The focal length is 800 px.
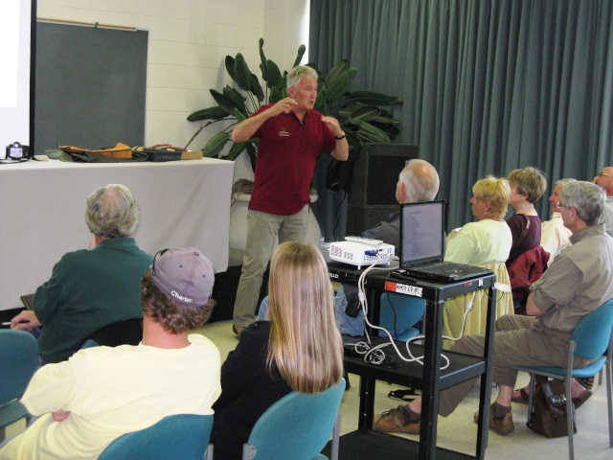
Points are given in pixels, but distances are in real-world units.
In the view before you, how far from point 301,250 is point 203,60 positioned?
4761 mm

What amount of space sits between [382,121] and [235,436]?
14.9 feet

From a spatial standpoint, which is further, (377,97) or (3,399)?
(377,97)

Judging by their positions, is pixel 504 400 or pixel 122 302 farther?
pixel 504 400

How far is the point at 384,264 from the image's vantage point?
301cm

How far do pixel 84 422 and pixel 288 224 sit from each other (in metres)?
3.12

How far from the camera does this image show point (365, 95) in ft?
21.3

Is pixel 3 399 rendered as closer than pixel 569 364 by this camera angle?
Yes

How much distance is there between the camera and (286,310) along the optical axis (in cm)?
221

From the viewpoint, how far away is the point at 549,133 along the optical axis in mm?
5551

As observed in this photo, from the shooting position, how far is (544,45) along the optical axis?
5.53 m

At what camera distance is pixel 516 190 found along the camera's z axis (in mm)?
4297

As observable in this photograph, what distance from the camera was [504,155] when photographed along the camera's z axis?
229 inches

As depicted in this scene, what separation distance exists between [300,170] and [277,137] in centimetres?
25

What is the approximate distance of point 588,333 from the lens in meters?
3.37

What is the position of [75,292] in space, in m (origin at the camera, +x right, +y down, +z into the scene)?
(-0.81, 0.22, 2.78)

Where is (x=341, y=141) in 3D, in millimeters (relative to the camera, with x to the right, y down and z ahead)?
(218, -552, 4953)

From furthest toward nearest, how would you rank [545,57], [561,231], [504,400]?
[545,57], [561,231], [504,400]

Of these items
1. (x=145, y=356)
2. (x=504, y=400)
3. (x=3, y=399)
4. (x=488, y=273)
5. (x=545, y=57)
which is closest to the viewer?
(x=145, y=356)

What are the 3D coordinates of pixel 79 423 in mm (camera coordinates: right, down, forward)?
(-527, 449, 1849)

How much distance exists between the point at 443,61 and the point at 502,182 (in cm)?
251

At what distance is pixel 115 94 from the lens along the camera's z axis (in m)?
6.29

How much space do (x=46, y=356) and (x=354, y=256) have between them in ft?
3.90
